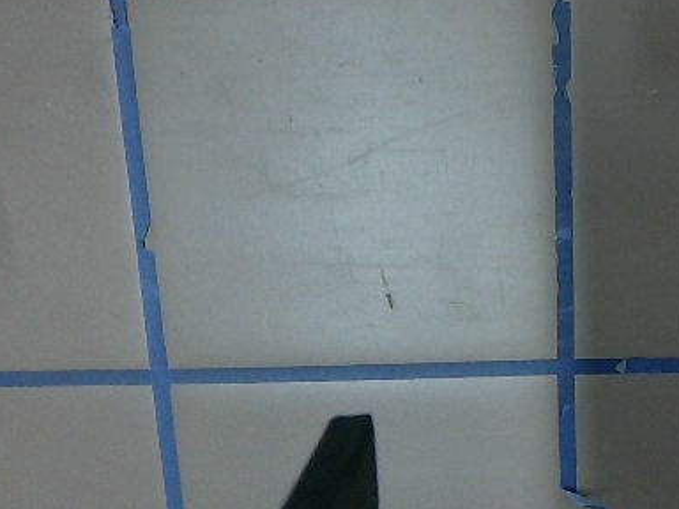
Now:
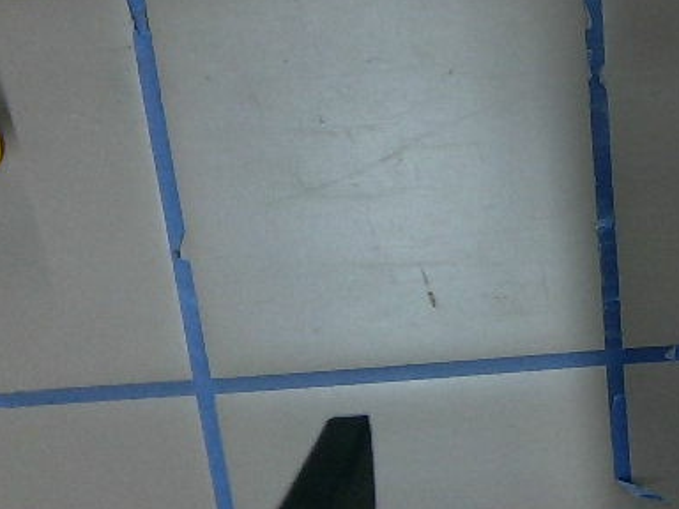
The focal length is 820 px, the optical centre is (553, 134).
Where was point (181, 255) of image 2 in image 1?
[146, 245]
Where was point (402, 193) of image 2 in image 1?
[366, 195]
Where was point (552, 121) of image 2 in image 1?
[516, 132]
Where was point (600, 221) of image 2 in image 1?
[558, 232]
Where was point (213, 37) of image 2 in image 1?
[189, 34]
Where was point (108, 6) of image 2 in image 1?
[89, 0]
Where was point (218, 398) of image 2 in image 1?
[174, 388]
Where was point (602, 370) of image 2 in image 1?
[552, 379]
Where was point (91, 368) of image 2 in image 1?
[50, 353]
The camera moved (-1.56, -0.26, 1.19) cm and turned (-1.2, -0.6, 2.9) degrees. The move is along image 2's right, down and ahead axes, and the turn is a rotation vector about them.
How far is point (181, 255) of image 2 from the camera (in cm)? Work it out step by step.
Same point in image 1: (146, 245)
Lens distortion: small
With the camera's turn undone = (146, 245) rotated by (1.2, 0.6, -2.9) degrees = (163, 247)
Disparity in x = 163 - 181 = -18 px
Pixels from centre = 163 - 553 = -390 px
Depth = (focal length * move right - pixels from centre * move ahead) / disparity = (820 * (-1.56) - (-390) * 1.19) / (-18) = (-1279.2 - (-464.1)) / (-18) = -815.1 / (-18) = 45.3 cm
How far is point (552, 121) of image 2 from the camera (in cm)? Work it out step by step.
Same point in image 1: (516, 132)
Lens distortion: small
With the camera's turn undone = (516, 132) rotated by (1.2, 0.6, -2.9) degrees = (524, 116)
Disparity in x = 524 - 552 = -28 px
Pixels from centre = 524 - 553 = -29 px
Depth = (focal length * move right - pixels from centre * move ahead) / disparity = (820 * (-1.56) - (-29) * 1.19) / (-28) = (-1279.2 - (-34.51)) / (-28) = -1244.69 / (-28) = 44.5 cm
